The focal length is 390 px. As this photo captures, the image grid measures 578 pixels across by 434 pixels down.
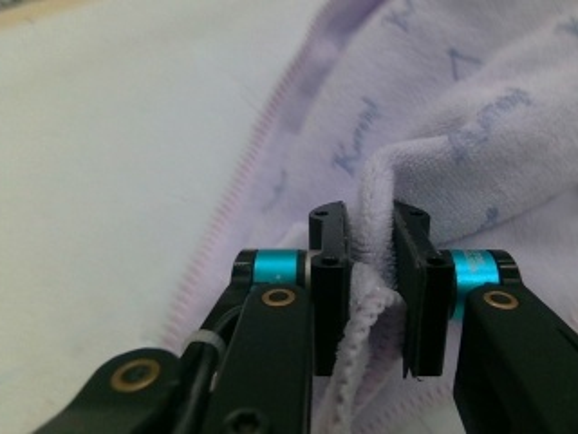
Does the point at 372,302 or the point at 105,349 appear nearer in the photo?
the point at 372,302

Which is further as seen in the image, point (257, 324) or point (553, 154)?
point (553, 154)

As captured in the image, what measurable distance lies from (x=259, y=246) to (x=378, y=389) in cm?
5.7

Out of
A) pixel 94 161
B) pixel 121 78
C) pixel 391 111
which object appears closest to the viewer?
pixel 391 111

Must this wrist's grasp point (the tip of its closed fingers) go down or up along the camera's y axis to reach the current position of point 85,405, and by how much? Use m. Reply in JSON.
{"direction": "down", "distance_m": 0.017}

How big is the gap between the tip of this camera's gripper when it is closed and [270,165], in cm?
6.2

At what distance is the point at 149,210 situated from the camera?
15.3cm

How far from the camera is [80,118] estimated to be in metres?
0.188

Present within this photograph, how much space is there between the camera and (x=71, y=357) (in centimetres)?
12.4

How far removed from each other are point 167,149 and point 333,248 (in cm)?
11.2

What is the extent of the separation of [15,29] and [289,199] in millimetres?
211

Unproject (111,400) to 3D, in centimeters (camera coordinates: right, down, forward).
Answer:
(-2.3, 2.4, 5.4)

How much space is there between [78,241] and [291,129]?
3.61 inches

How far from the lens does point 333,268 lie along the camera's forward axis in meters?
0.077

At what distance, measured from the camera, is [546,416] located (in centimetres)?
4.4

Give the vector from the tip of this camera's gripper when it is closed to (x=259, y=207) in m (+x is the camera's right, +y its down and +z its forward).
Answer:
(-0.031, -0.011, 0.030)

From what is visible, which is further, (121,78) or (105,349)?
(121,78)

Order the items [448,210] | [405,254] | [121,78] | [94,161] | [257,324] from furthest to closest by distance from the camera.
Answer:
[121,78] > [94,161] > [448,210] > [405,254] > [257,324]

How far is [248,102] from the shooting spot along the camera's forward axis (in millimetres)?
183

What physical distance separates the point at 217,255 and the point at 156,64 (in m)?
0.122

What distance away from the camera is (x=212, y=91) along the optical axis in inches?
7.49

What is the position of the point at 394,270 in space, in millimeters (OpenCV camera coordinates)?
(26, 13, 93)

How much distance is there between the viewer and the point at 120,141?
0.176m

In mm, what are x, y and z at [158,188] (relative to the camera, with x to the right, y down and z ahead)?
(-51, -11, 159)

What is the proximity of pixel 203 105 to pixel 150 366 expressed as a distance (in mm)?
146

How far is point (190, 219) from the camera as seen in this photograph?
0.149 meters

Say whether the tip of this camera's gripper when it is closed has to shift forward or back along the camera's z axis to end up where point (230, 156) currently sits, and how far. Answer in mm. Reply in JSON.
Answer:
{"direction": "forward", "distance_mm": 53}
